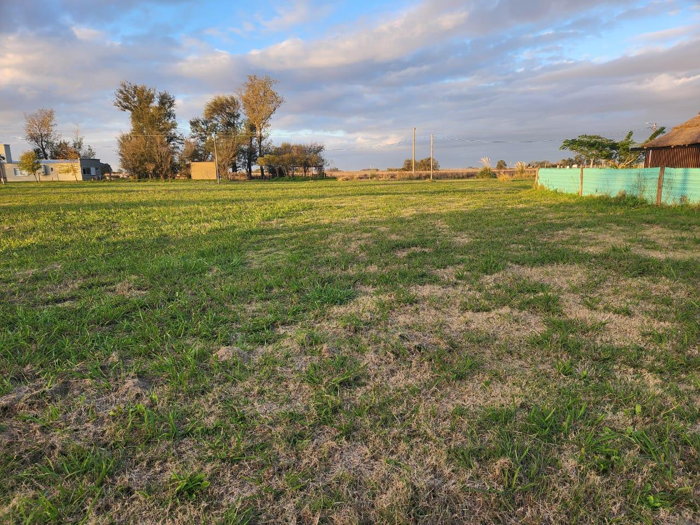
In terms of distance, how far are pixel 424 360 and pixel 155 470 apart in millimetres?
1668

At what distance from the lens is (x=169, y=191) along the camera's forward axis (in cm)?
2225

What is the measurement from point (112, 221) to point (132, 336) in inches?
297

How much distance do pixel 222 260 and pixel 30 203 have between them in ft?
44.6

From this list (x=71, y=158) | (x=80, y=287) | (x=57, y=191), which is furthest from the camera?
(x=71, y=158)

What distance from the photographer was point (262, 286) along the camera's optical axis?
13.6ft

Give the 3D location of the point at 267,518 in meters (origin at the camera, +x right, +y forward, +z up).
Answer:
(-0.32, 1.48, -0.99)

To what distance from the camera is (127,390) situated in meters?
2.27

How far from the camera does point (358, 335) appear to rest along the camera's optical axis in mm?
3010

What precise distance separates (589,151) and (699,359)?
1086 inches

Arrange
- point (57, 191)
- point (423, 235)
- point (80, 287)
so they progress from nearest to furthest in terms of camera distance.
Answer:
point (80, 287) < point (423, 235) < point (57, 191)

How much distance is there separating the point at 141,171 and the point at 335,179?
24.2 m

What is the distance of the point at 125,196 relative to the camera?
17953 millimetres

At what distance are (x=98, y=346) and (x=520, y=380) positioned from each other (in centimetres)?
294

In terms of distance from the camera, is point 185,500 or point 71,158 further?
point 71,158

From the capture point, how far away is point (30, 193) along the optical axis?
20312 millimetres

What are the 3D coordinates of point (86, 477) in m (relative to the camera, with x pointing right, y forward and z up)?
(-1.14, 1.64, -0.93)

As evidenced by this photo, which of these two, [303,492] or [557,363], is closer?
[303,492]

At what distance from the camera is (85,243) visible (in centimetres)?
648

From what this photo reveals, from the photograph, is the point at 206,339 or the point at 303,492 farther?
the point at 206,339

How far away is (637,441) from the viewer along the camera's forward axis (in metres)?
1.80

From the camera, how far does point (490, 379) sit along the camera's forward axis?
2352 mm

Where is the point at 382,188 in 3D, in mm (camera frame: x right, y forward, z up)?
(2007, 23438, 4536)
